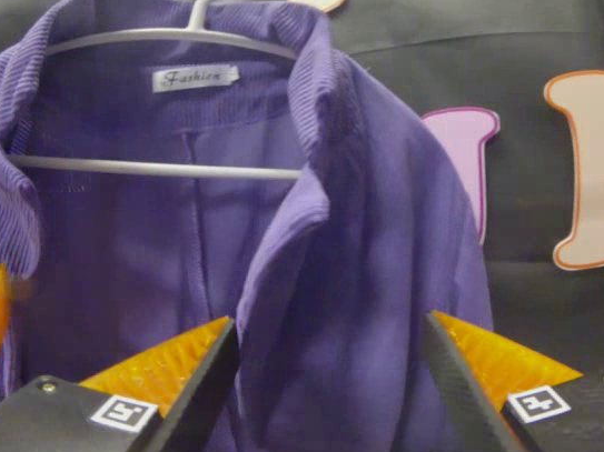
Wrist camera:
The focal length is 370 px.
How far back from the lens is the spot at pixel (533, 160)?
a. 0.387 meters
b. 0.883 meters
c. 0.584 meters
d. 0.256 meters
a. 0.387 meters
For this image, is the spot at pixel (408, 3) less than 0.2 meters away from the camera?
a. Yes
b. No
b. No
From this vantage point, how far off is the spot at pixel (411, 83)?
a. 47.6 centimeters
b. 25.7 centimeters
a. 47.6 centimeters
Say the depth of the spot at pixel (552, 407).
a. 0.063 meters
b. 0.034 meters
a. 0.063 meters
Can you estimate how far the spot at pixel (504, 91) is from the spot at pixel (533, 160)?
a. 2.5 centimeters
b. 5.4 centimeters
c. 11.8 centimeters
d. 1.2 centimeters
c. 11.8 centimeters
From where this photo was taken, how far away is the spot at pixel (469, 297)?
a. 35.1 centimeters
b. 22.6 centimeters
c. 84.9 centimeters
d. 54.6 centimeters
b. 22.6 centimeters
